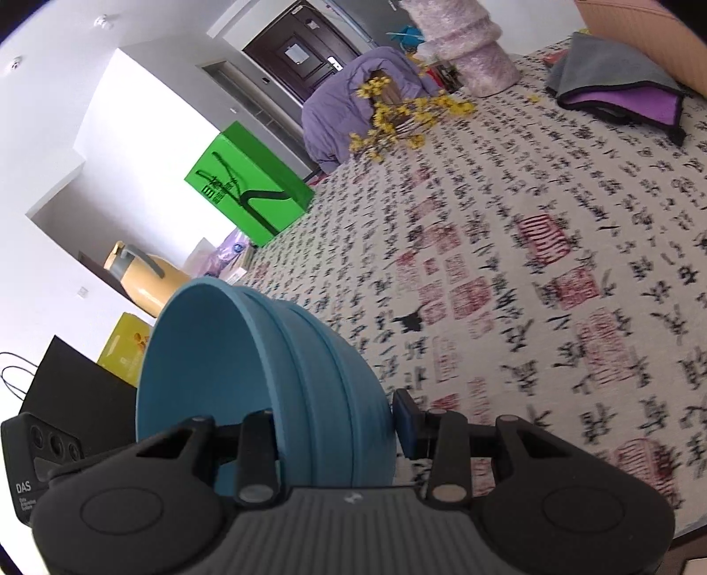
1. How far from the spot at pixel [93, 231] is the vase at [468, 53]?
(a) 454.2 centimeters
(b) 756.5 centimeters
(a)
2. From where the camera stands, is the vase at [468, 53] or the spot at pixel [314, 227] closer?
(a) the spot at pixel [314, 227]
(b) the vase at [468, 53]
(b)
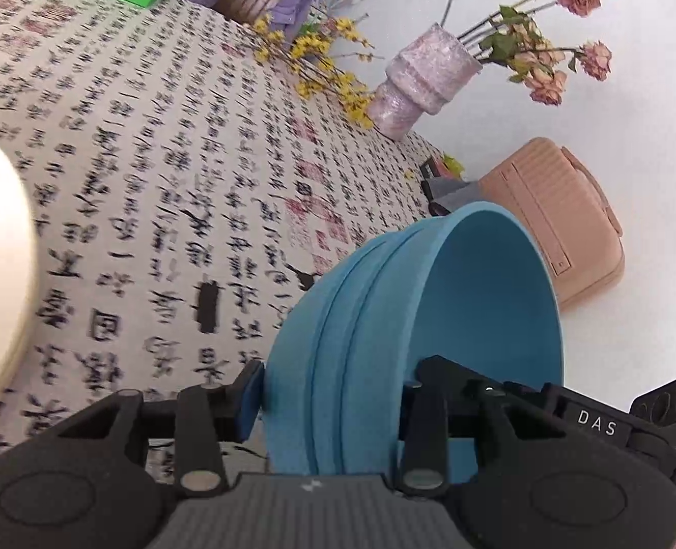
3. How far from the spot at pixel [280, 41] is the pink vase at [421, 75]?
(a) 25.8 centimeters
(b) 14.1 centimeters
(a)
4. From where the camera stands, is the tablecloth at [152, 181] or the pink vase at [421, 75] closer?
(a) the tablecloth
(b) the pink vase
(a)
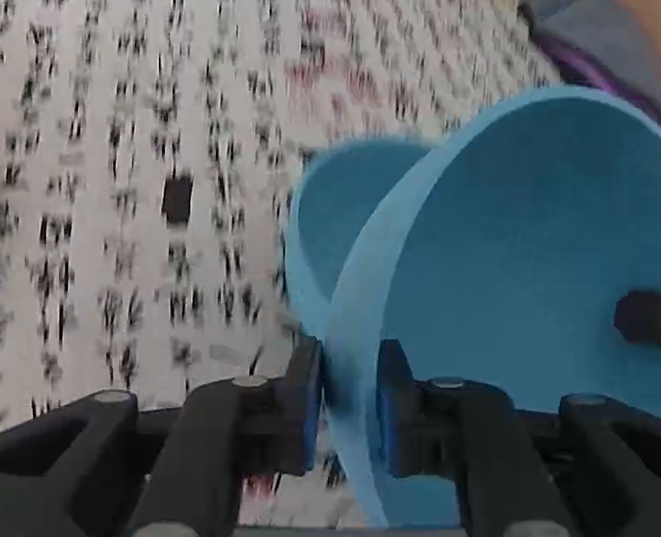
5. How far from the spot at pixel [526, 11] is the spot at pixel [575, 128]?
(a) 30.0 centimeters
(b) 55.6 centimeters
(b)
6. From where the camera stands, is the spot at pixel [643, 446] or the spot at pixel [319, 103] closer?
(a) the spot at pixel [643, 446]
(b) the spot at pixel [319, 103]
(a)
